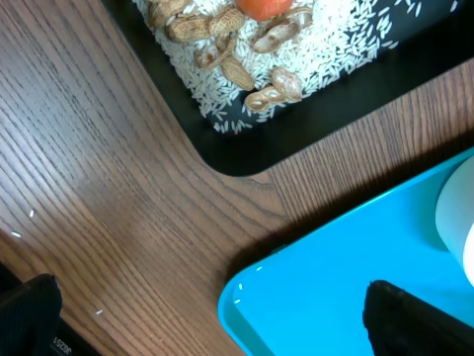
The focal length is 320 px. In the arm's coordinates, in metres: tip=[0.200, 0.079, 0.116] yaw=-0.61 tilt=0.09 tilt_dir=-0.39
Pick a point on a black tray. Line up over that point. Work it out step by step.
Black tray: at (447, 38)
Where the gripper would land: (195, 150)
Error right in the image ≈ 0.136 m
Error up in the image ≈ 0.068 m
Image right, in the arm's axes = (cos(yaw), sin(yaw)) = (cos(-0.61), sin(-0.61)) = (0.820, -0.573)
Image up, in the arm's axes = (-sin(yaw), cos(yaw)) = (0.573, 0.820)
Move = error right × image right + error up × image up = 0.136 × (0.820, -0.573) + 0.068 × (0.573, 0.820) = (0.150, -0.022) m
Target = tip + move = (0.200, 0.079) + (0.150, -0.022) = (0.350, 0.057) m
Distance to move = √(0.150² + (-0.022)²) = 0.152 m
Lined up before moving (within 0.02 m)? 0.152 ≥ 0.02, so no
